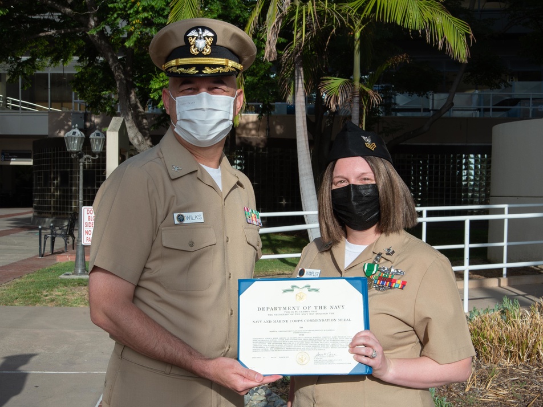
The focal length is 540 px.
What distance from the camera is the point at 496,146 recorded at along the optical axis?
1200cm

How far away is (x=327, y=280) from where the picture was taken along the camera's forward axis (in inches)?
77.5

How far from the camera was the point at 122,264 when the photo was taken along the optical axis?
1943 mm

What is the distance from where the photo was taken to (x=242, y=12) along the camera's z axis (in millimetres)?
13869

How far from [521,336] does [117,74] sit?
1288 centimetres

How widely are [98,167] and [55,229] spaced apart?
20.0 ft

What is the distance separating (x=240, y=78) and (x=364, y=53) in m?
3.40

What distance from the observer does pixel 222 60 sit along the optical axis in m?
2.34

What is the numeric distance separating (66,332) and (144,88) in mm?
10562

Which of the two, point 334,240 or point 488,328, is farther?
point 488,328

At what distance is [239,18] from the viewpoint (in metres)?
14.0

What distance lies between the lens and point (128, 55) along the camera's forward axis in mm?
15474

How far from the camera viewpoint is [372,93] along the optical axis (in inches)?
435

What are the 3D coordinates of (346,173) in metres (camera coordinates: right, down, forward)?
(0.33, -0.13, 2.37)

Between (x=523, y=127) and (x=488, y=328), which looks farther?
(x=523, y=127)

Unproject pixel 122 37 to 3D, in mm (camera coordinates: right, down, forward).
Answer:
(-4984, -5577, 18224)

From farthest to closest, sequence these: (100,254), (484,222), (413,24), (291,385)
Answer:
(484,222)
(413,24)
(291,385)
(100,254)

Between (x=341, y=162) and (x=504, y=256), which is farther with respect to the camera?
(x=504, y=256)

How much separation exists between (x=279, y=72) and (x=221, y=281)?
11509mm

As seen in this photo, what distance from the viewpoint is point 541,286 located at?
8834mm

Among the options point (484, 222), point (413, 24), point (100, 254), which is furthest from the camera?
point (484, 222)

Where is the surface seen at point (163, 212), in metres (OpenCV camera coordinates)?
(-0.41, 0.03, 2.09)

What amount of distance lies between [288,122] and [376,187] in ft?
66.0
